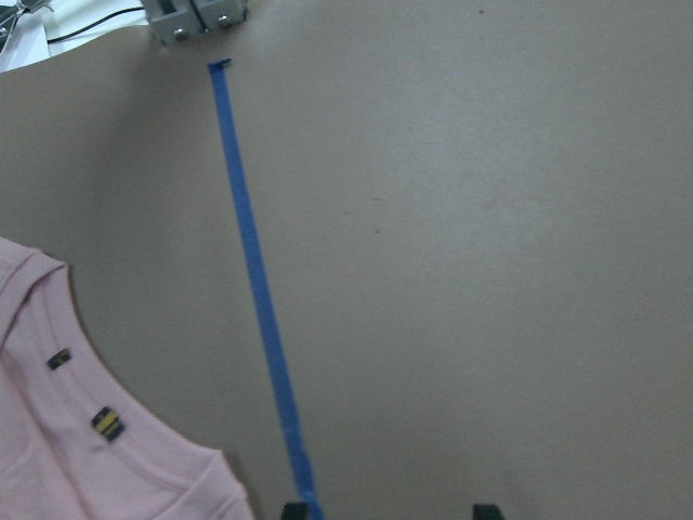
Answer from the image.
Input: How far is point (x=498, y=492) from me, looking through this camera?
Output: ~9.0 in.
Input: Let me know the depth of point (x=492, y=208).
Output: ~11.2 in.
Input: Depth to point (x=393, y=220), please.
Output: ~11.4 in.
